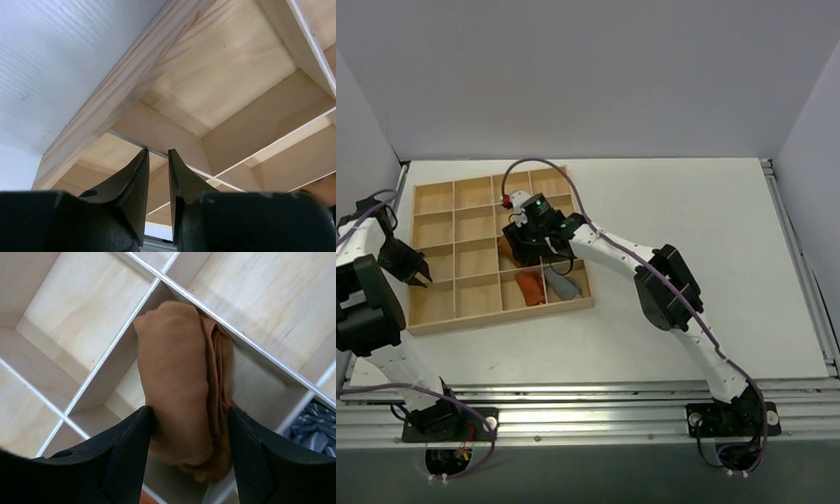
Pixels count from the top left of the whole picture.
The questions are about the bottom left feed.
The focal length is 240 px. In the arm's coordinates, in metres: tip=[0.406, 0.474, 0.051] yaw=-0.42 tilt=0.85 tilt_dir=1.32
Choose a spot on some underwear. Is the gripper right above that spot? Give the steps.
Underwear: pixel (176, 372)
Going straight down, the gripper lands at: (185, 407)
Error right in the image ≈ -0.001 m
Error up in the image ≈ 0.022 m
Image right, in the arm's axes = (cos(yaw), sin(yaw)) = (cos(-0.42), sin(-0.42)) = (0.913, -0.408)
Image up, in the arm's axes = (-sin(yaw), cos(yaw)) = (0.408, 0.913)
Move = error right × image right + error up × image up = -0.001 × (0.913, -0.408) + 0.022 × (0.408, 0.913) = (0.008, 0.020) m
Goal = tip + move = (0.406, 0.474) + (0.008, 0.020) = (0.414, 0.494) m
Distance to move = √(0.008² + 0.020²) = 0.022 m
Lined up (within 0.02 m)? 0.022 ≥ 0.02, so no
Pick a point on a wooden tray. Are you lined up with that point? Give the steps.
Wooden tray: pixel (89, 301)
Going straight down, the gripper lands at: (185, 407)
Error right in the image ≈ -0.088 m
Error up in the image ≈ 0.080 m
Image right, in the arm's axes = (cos(yaw), sin(yaw)) = (cos(-0.42), sin(-0.42)) = (0.913, -0.408)
Image up, in the arm's axes = (-sin(yaw), cos(yaw)) = (0.408, 0.913)
Move = error right × image right + error up × image up = -0.088 × (0.913, -0.408) + 0.080 × (0.408, 0.913) = (-0.048, 0.109) m
Goal = tip + move = (0.406, 0.474) + (-0.048, 0.109) = (0.358, 0.583) m
Distance to move = √((-0.048)² + 0.109²) = 0.119 m
Lined up (within 0.02 m)? 0.119 ≥ 0.02, so no
